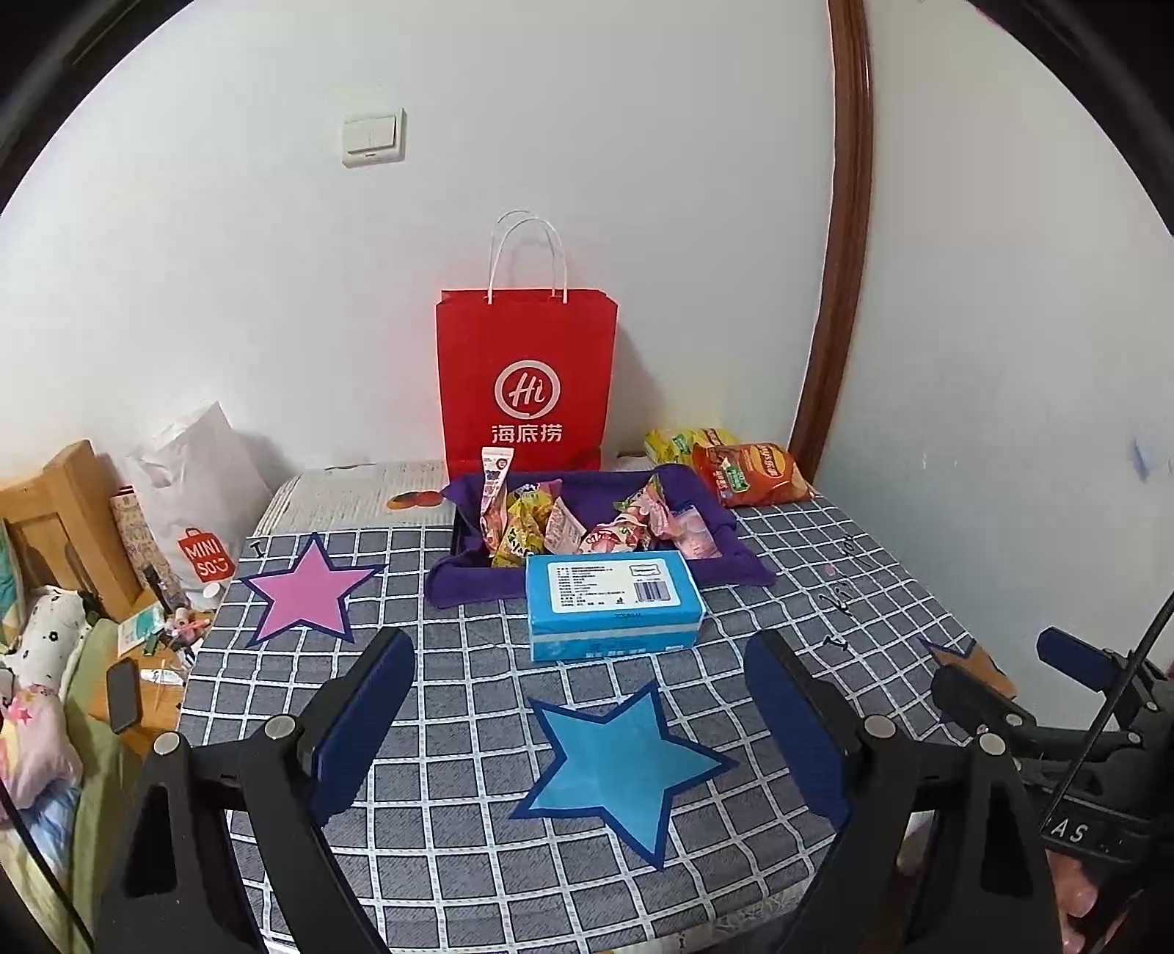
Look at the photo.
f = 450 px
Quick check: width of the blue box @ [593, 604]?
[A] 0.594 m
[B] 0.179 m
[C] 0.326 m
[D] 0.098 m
[D]

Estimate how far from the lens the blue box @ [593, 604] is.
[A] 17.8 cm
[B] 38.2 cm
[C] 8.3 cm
[B]

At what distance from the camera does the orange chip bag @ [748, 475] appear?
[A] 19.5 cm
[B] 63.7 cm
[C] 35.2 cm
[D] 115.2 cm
[B]

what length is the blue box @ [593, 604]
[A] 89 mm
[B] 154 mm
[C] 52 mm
[B]

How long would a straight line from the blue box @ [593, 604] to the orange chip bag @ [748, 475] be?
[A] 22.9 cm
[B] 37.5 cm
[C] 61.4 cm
[B]

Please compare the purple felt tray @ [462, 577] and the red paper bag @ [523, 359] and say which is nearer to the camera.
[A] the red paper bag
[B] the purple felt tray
[B]

